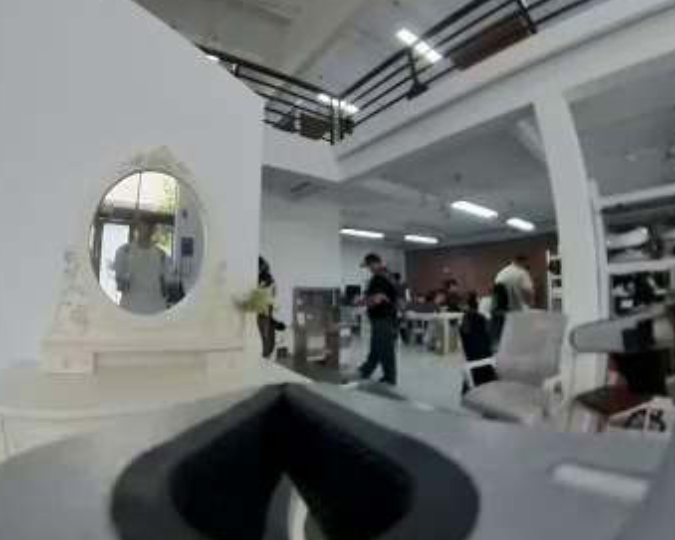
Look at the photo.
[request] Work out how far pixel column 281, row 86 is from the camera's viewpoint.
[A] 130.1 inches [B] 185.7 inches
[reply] A
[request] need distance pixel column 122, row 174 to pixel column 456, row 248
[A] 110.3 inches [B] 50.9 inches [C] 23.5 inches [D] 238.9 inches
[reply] D
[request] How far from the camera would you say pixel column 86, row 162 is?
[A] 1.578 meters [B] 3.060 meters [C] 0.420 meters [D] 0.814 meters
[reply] D
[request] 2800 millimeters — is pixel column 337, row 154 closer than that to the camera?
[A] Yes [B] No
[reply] B
